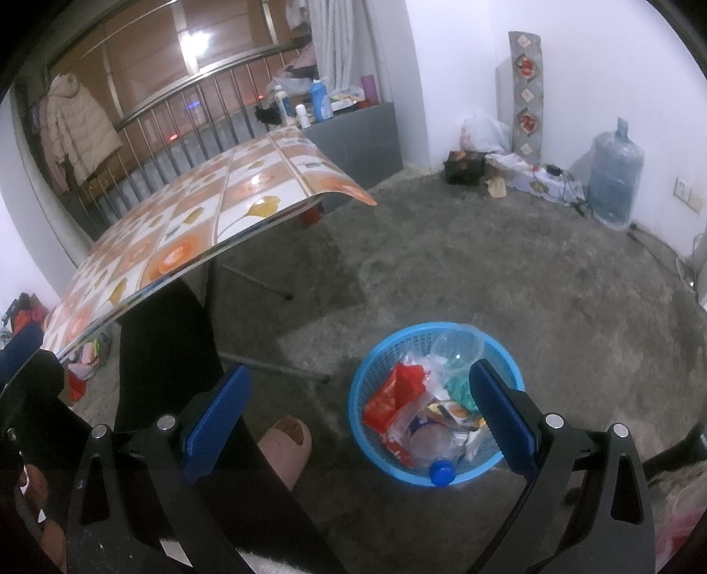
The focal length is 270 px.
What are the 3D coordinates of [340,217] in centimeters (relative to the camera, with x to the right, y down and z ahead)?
(-9.1, -31.2, 113.3)

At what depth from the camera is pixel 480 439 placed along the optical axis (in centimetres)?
32.6

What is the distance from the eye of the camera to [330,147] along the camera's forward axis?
1.025 m

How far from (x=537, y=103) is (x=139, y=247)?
1.515 meters

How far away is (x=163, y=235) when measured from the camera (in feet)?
0.939

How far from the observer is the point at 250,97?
176.2 centimetres

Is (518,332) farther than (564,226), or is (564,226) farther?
(564,226)

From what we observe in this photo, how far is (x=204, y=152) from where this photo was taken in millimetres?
1874

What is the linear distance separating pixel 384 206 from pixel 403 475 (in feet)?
3.419

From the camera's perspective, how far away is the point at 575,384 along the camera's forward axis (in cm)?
45.9

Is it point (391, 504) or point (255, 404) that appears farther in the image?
point (255, 404)

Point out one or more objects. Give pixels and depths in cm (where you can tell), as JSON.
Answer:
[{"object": "water jug", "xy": [614, 177]}, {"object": "clear cup", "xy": [455, 348]}, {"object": "blue cap", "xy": [437, 468], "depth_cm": 24.6}, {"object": "slipper", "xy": [287, 446], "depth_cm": 46.1}, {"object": "blue plastic basket", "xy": [379, 353], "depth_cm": 41.5}, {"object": "red wrapper", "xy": [389, 397], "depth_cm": 38.7}]

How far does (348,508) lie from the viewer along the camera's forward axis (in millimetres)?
425

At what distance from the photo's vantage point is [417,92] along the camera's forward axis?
1.026 m

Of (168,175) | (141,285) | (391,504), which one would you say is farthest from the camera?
(168,175)

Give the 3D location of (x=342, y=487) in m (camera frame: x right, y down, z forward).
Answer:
(-0.041, 0.410, 0.460)

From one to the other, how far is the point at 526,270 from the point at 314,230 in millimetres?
818

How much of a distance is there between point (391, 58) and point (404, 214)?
2.877 feet
